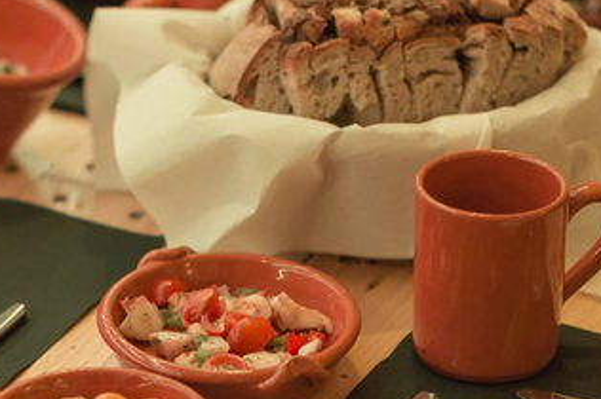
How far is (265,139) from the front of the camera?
3.62ft

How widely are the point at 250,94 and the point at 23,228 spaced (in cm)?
20

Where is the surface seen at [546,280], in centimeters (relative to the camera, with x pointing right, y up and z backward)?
(15, -5, -99)

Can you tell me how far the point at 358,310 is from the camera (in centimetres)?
103

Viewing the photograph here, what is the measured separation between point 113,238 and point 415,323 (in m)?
0.27

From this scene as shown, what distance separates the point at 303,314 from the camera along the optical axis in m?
1.02

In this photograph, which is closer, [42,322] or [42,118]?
[42,322]

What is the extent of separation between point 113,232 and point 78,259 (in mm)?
46

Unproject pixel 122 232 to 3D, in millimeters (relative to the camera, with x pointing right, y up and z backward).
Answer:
(-131, -25, -1195)

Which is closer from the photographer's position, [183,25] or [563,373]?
[563,373]

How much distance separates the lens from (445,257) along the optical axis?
0.98 meters

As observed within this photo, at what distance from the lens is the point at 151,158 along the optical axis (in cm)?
113

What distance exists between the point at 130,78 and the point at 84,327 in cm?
22

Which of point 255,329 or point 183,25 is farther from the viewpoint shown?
point 183,25

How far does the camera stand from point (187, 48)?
120cm

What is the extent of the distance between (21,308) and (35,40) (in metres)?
0.34

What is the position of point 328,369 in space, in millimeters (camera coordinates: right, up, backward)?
(17, -103, -981)

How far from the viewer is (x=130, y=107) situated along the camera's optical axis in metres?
1.18

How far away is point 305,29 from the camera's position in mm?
1128

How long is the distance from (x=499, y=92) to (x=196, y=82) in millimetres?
214

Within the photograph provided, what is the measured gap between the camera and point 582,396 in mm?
993
